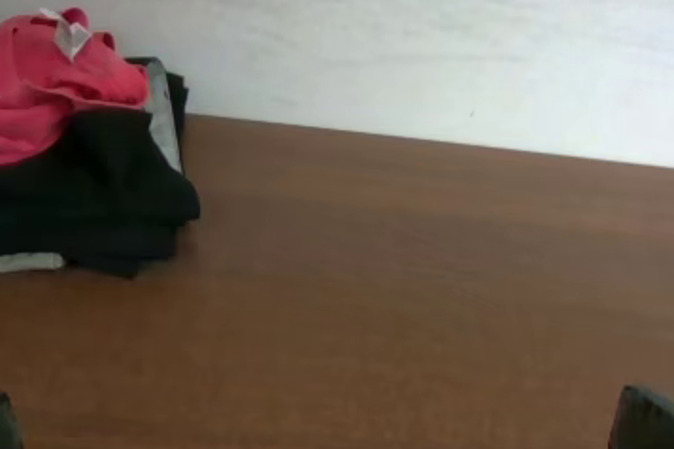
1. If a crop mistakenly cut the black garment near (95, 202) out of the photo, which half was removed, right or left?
Left.
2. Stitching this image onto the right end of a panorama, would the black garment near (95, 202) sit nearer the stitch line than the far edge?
Yes.
